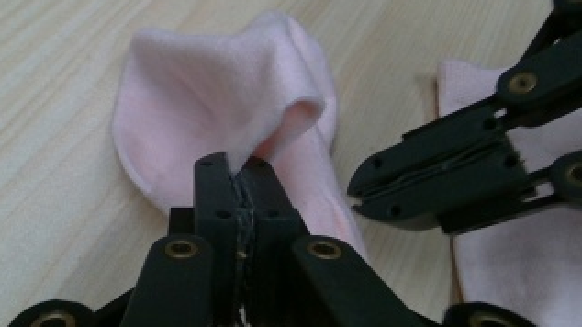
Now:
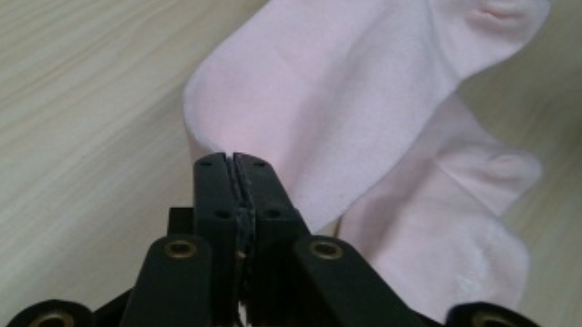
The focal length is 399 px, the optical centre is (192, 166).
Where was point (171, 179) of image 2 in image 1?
hidden
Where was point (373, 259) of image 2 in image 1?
hidden
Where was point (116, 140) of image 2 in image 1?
[123, 219]
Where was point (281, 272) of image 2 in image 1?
on the gripper
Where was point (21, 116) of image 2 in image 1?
out of view
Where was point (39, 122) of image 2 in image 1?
[0, 216]
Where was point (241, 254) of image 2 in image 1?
on the gripper
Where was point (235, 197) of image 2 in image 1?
on the gripper
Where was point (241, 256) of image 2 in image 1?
on the gripper
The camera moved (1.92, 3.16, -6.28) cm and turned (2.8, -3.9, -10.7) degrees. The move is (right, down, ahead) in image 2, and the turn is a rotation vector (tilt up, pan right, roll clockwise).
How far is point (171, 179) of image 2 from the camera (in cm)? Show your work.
Match in image 1: hidden, so can't triangulate
Depth by eye ≈ 18.5 cm
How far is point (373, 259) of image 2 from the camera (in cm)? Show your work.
Match in image 1: hidden, so can't triangulate
Depth by eye ≈ 17.4 cm
